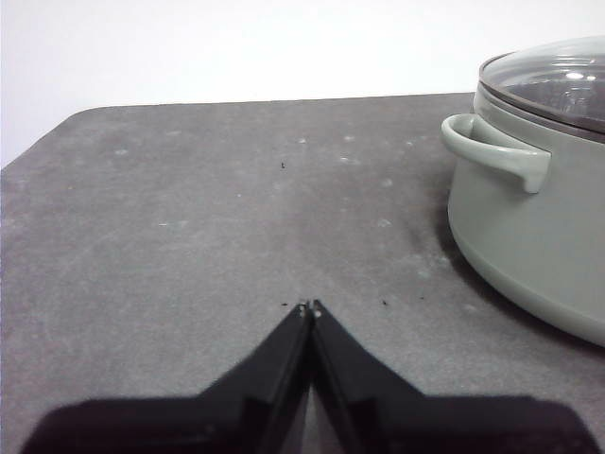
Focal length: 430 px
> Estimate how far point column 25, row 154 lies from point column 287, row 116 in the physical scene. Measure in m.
about 0.359 m
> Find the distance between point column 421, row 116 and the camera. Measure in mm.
about 645 mm
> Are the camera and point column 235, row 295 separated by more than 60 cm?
no
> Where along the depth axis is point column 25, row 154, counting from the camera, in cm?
about 55.6 cm
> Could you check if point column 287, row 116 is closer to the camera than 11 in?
no
